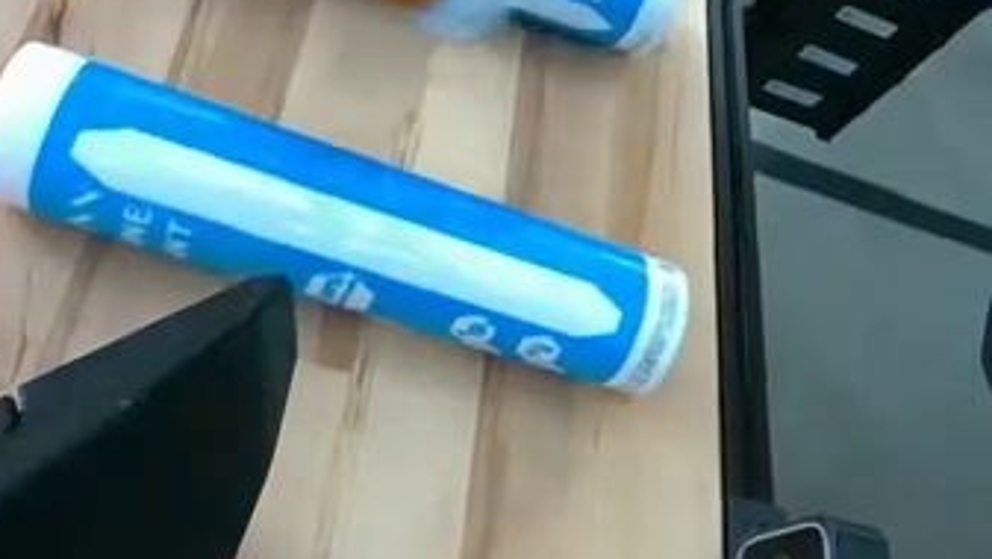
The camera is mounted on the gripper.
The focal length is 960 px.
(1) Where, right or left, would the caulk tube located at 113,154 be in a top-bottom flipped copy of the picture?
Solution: left
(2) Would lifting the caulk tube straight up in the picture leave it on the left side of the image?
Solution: yes
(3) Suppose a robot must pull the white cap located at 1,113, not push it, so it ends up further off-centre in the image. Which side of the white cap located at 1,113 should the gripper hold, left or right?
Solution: left
